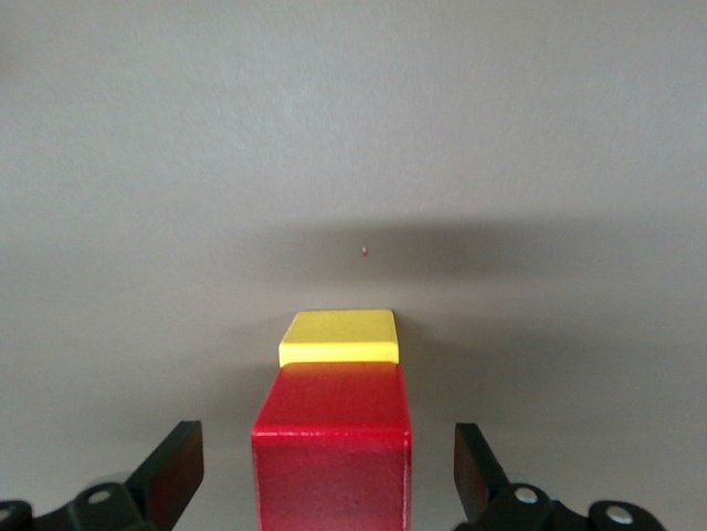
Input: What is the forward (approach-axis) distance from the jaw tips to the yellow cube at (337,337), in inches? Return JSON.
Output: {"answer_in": 1.0}
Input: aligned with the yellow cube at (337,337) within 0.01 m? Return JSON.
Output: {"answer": false}
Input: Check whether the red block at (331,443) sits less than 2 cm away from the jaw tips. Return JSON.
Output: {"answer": false}
